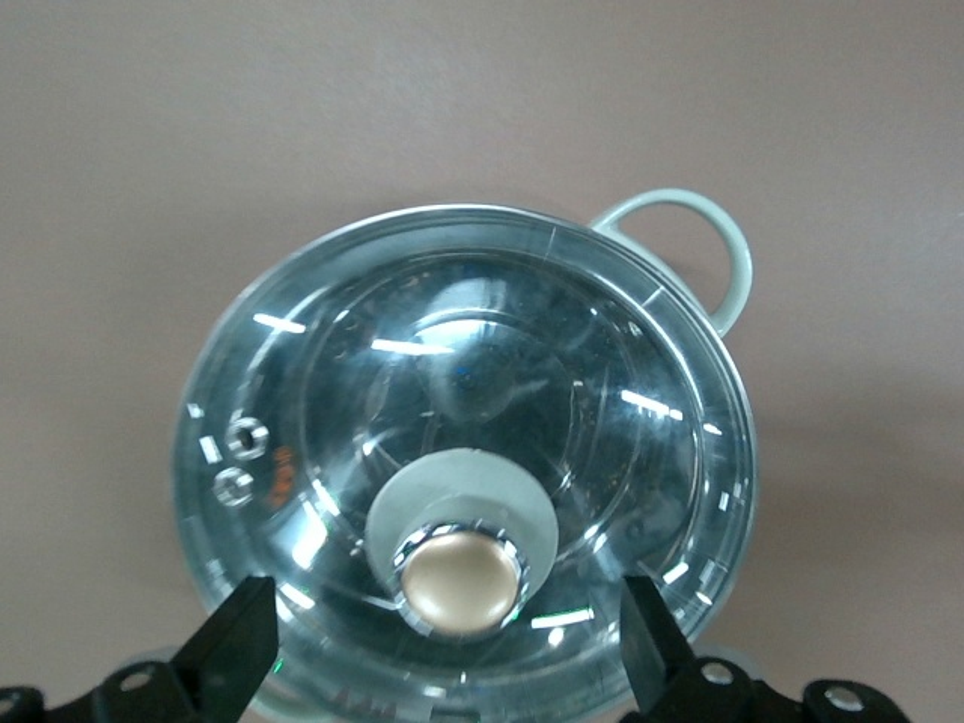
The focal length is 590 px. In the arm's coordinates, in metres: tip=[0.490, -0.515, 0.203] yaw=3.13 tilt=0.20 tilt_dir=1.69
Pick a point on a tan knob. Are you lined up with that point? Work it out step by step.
Tan knob: at (460, 580)
Going straight down, the gripper lands at: (451, 561)
Offset right in the picture ≈ 0.002 m
Offset up in the picture ≈ -0.006 m
Picture right, in the arm's axes = (cos(yaw), sin(yaw)) = (cos(3.13), sin(3.13)) = (-1.000, 0.012)
Picture up, in the arm's axes = (-sin(yaw), cos(yaw)) = (-0.012, -1.000)
Move = offset right × picture right + offset up × picture up = 0.002 × (-1.000, 0.012) + (-0.006) × (-0.012, -1.000) = (-0.002, 0.006) m
New position = tip + move = (0.490, -0.515) + (-0.002, 0.006) = (0.488, -0.509) m
Distance to move = √((-0.002)² + 0.006²) = 0.006 m
Lined up (within 0.02 m)? 0.006 < 0.02, so yes
